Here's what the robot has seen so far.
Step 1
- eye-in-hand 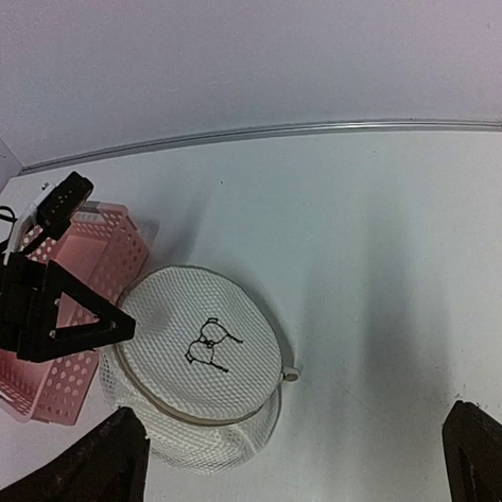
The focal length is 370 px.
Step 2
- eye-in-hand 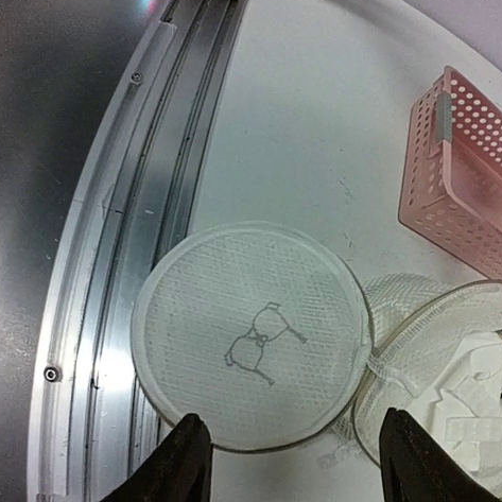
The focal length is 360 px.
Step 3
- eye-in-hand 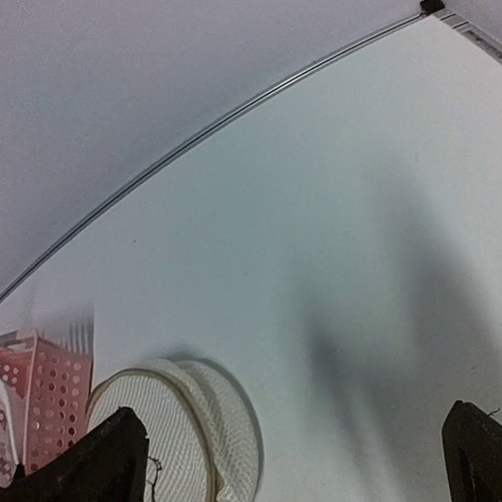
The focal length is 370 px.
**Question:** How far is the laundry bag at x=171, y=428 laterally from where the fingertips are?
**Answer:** 0.094 meters left

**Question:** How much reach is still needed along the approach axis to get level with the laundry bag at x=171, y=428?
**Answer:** around 0.096 meters

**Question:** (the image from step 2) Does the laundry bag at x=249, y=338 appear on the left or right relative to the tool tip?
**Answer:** left

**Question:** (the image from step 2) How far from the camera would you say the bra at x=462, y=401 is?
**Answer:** around 0.240 meters

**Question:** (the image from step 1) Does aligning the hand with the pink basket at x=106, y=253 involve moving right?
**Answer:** no

